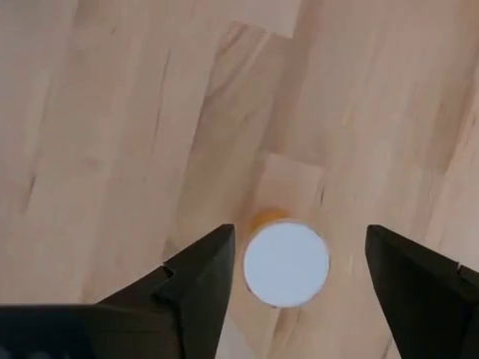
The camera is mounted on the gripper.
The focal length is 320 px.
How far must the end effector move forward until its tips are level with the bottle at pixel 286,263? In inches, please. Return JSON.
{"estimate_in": 1.8}
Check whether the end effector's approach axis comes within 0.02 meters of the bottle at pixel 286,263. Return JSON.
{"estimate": false}
